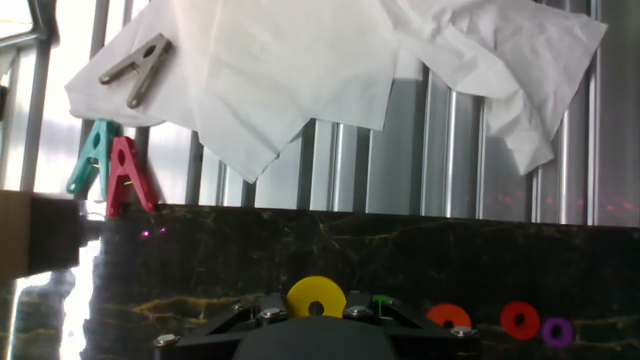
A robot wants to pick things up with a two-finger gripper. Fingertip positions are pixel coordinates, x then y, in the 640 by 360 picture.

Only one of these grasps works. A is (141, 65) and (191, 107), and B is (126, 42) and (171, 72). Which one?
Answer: B

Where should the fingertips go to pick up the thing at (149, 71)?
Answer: [[117, 47], [167, 89]]

